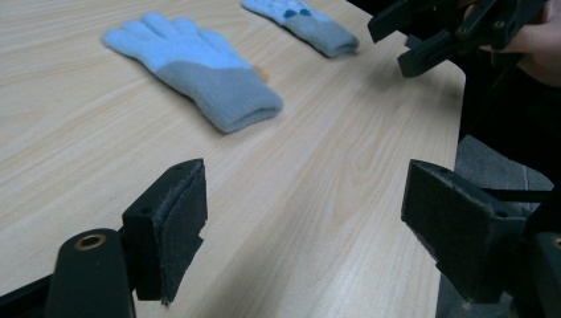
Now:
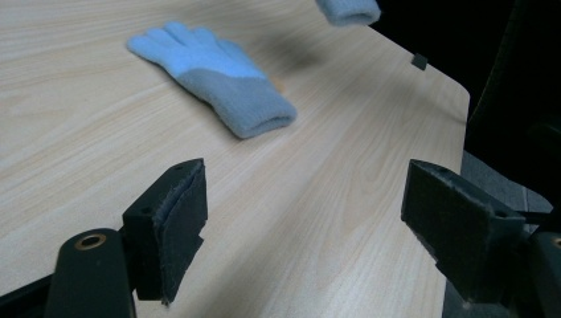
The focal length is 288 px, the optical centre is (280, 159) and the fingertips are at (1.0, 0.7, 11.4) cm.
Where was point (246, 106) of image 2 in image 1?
[229, 99]
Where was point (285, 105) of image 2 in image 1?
[270, 95]
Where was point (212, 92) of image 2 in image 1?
[192, 85]
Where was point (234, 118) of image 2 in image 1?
[217, 112]
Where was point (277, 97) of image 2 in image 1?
[262, 87]
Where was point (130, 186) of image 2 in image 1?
[109, 188]
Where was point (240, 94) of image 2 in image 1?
[223, 86]
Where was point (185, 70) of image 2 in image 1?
[165, 64]
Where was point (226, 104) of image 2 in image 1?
[208, 97]
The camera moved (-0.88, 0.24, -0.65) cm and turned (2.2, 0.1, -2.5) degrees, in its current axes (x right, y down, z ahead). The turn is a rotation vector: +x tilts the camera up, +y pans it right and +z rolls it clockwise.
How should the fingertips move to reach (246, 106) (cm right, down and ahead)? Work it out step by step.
Same point in image 1: (229, 99)
Lens distortion: small
With the camera's turn undone = (229, 99) rotated by (-2.2, -0.1, 2.5) degrees = (231, 108)
Parallax in x = 231 - 246 = -15 px
Pixels from centre = 231 - 280 = -49 px
Depth = (focal length · move right - pixels from centre · move ahead) / parallax = (288 · (-0.88) - (-49) · (-0.65)) / (-15) = (-253.44 - 31.85) / (-15) = -285.29 / (-15) = 19.0 cm
Right of the camera = (x - centre x) · depth / focal length = (246 - 280) · 19.0 / 288 = -2.2 cm
Down from the camera = (y - centre y) · depth / focal length = (106 - 159) · 19.0 / 288 = -3.5 cm
Offset = (right, down, depth) - fingertips = (-2.2, -3.5, 19.0) - (1.0, 0.7, 11.4) = (-3.2, -4.2, 7.6) cm
Is that point where the fingertips would close? no
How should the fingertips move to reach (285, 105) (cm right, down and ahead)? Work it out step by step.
Same point in image 1: (270, 95)
Lens distortion: small
With the camera's turn undone = (270, 95) rotated by (-2.2, -0.1, 2.5) degrees = (272, 106)
Parallax in x = 272 - 285 = -13 px
Pixels from centre = 272 - 280 = -8 px
Depth = (focal length · move right - pixels from centre · move ahead) / parallax = (288 · (-0.88) - (-8) · (-0.65)) / (-13) = (-253.44 - 5.2) / (-13) = -258.64 / (-13) = 19.9 cm
Right of the camera = (x - centre x) · depth / focal length = (285 - 280) · 19.9 / 288 = 0.3 cm
Down from the camera = (y - centre y) · depth / focal length = (105 - 159) · 19.9 / 288 = -3.7 cm
Offset = (right, down, depth) - fingertips = (0.3, -3.7, 19.9) - (1.0, 0.7, 11.4) = (-0.7, -4.4, 8.5) cm
Is that point where the fingertips would close? no
